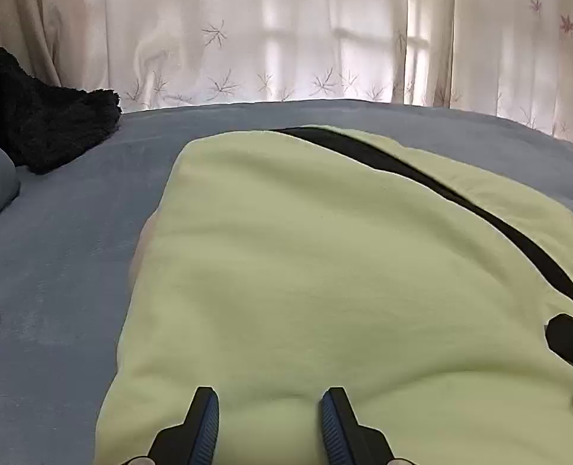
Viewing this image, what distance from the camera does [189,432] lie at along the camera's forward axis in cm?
8.3

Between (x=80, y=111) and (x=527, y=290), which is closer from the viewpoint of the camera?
(x=527, y=290)

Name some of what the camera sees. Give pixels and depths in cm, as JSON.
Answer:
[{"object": "pale green garment", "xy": [326, 293], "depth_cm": 14.8}, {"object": "bed", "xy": [41, 287], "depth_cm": 40.1}, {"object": "dark fuzzy cloth", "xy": [41, 115], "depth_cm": 69.5}]

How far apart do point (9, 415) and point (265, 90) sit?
3.103 feet

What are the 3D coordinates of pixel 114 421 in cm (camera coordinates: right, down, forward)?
(-5.9, 6.2, 10.2)

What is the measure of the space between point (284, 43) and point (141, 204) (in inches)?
24.68

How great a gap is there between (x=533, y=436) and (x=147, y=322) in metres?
0.158

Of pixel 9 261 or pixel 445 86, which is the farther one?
pixel 445 86

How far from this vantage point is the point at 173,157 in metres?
0.678

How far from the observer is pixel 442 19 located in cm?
79.5

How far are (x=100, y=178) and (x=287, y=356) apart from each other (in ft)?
2.057

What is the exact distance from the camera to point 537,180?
0.662 metres

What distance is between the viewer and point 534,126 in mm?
914

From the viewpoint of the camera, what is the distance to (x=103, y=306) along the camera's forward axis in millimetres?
377

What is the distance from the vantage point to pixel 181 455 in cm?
7.3

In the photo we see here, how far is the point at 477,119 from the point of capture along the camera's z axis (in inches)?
34.93

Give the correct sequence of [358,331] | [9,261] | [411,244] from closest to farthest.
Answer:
[358,331], [411,244], [9,261]

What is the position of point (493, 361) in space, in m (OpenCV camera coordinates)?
(0.088, 0.049, 0.128)
